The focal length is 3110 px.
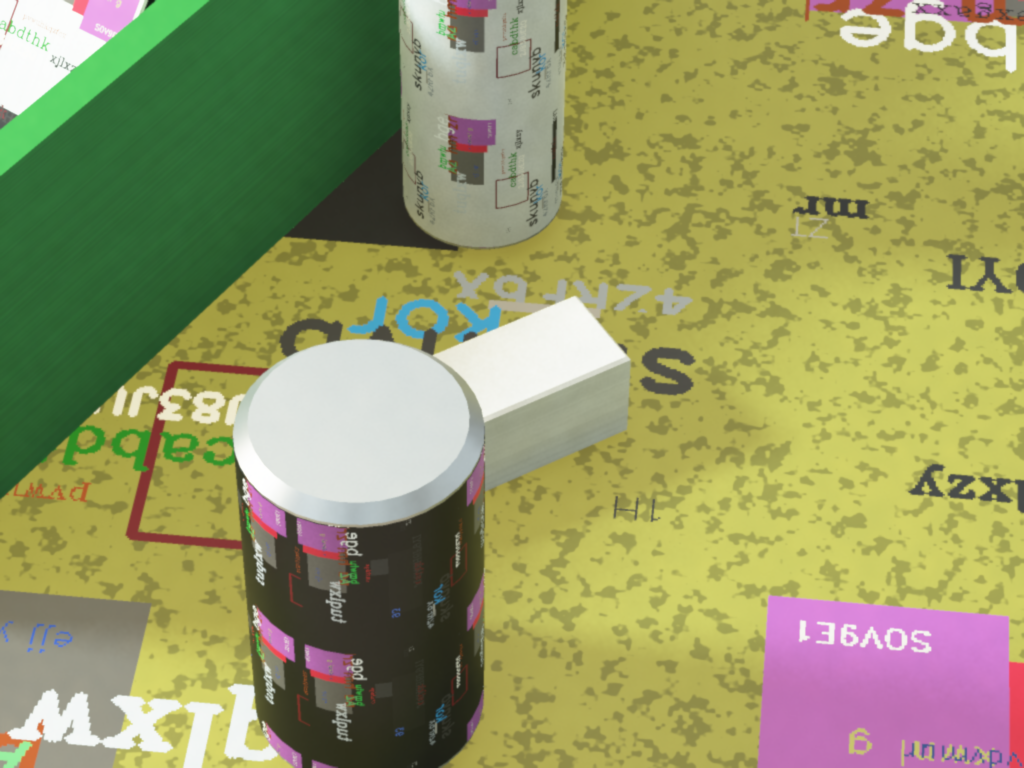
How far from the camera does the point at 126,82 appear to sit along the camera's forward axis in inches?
35.94

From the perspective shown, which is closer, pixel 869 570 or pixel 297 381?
pixel 297 381

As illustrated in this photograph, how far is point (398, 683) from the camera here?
843 millimetres

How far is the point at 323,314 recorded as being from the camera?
1010 mm

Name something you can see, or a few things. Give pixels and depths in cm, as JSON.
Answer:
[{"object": "can", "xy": [363, 555], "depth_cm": 80.2}]

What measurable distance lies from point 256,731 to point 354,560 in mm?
111

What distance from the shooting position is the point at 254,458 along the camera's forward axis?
0.80 m

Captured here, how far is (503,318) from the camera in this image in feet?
3.31

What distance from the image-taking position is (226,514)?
0.95 m

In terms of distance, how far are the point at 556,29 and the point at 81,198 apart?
16.2 cm

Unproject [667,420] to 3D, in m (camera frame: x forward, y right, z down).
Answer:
(0.979, 0.049, 0.011)

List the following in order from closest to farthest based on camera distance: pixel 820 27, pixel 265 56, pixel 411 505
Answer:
pixel 411 505, pixel 265 56, pixel 820 27

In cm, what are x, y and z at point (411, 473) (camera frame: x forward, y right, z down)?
(80.0, -2.6, 2.3)

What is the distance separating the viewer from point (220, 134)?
97.1 cm

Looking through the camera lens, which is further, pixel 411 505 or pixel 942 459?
pixel 942 459

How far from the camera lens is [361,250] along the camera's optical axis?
103.1cm

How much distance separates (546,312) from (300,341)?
0.09 m

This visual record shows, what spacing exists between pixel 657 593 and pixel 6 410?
0.666ft
